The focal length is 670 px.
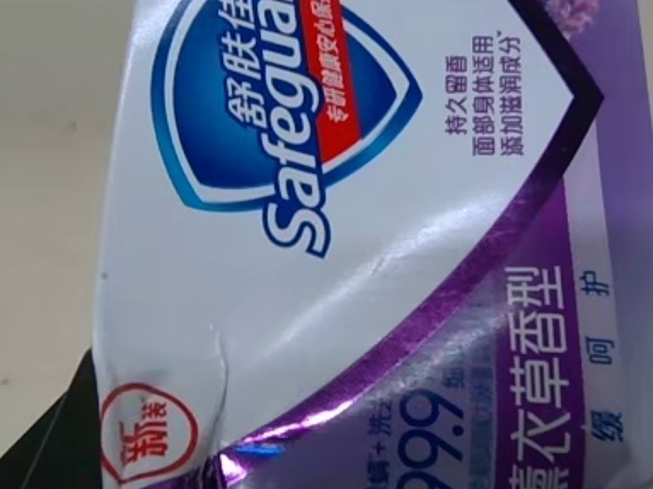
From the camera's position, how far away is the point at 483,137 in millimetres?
69

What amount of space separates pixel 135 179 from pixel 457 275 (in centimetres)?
3.3

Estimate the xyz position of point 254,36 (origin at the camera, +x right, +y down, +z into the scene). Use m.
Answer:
(-0.008, -0.023, 0.074)

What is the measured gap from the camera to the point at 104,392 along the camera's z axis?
0.060m

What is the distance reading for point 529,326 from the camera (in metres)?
0.061

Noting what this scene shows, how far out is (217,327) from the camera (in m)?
0.061

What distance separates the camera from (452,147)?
0.069m

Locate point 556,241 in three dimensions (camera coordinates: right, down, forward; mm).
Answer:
(22, 0, 64)

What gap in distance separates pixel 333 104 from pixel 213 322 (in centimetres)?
2.6

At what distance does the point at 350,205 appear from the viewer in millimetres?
66

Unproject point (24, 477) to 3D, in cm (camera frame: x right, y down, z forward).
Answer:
(-2.9, 2.3, 6.2)

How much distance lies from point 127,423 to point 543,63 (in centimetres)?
5.6

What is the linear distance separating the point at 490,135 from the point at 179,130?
3.2cm

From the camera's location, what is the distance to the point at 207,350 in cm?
6.0

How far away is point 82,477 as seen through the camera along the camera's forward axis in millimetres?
61

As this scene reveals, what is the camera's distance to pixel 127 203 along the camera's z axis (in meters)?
0.067
